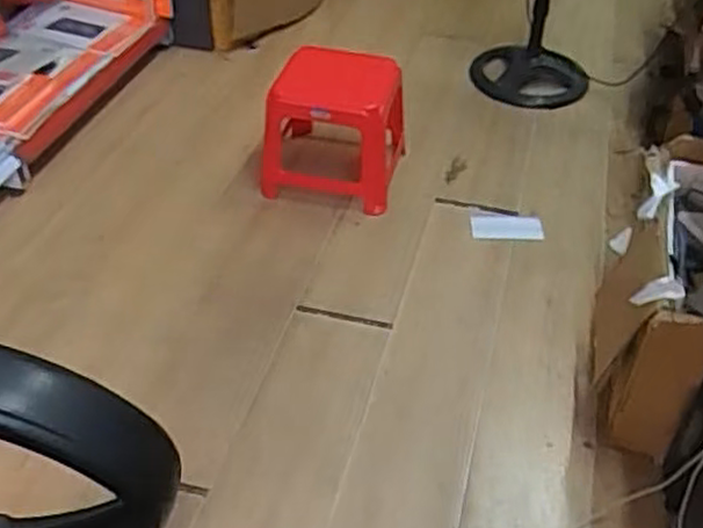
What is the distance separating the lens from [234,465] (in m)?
1.243

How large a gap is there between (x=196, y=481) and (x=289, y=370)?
0.810ft

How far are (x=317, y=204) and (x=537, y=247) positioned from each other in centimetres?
46.9

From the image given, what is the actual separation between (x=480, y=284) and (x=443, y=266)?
82 millimetres

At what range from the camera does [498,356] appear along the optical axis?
1384mm

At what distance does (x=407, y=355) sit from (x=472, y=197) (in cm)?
49.2

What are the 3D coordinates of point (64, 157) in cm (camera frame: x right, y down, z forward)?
(-65.0, -24.5, 184.3)

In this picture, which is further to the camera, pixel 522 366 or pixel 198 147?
pixel 198 147

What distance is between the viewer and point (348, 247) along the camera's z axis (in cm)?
158.4

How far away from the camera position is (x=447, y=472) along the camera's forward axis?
4.014ft

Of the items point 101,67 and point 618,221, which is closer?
point 618,221

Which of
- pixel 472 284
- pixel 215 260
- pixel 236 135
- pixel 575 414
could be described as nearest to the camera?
pixel 575 414

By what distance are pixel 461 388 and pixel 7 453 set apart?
692mm

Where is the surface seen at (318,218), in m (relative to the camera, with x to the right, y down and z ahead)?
(-0.068, -0.096, 1.653)

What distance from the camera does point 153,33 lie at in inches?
83.12

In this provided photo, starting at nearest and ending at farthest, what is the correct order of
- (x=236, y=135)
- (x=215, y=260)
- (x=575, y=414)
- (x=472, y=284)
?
1. (x=575, y=414)
2. (x=472, y=284)
3. (x=215, y=260)
4. (x=236, y=135)

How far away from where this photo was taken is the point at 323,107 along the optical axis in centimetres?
153.6

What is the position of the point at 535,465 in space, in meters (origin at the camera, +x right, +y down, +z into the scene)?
(0.289, 0.316, 1.218)

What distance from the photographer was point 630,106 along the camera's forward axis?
1959 mm

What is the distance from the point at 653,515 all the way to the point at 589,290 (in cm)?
46.5

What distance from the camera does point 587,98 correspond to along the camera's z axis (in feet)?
6.391

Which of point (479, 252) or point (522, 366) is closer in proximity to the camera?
point (522, 366)

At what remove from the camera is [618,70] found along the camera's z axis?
76.26 inches
